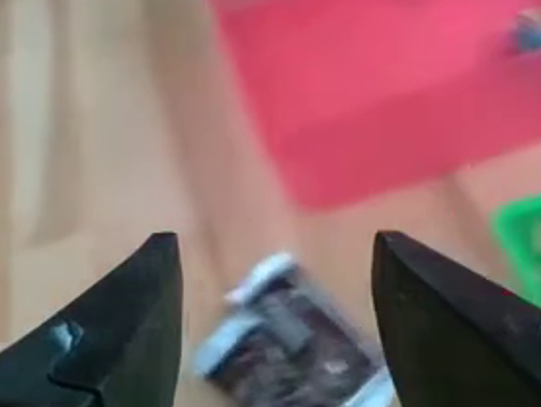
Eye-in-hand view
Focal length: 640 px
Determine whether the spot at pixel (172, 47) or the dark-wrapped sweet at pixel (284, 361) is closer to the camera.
dark-wrapped sweet at pixel (284, 361)

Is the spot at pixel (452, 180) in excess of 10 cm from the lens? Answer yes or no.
yes

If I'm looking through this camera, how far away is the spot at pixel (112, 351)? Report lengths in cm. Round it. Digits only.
7

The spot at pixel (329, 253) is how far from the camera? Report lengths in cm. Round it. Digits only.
29

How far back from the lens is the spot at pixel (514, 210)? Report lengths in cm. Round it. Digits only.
22

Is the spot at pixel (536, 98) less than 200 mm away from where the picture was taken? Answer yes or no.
no

